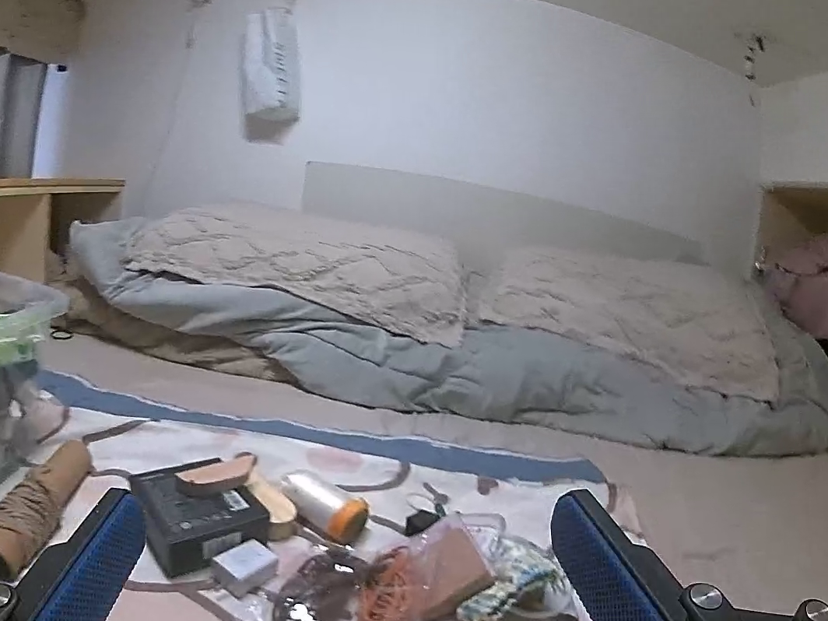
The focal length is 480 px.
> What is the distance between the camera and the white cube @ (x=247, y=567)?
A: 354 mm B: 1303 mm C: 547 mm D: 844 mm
A: 354 mm
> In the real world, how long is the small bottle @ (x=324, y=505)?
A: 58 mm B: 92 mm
B: 92 mm
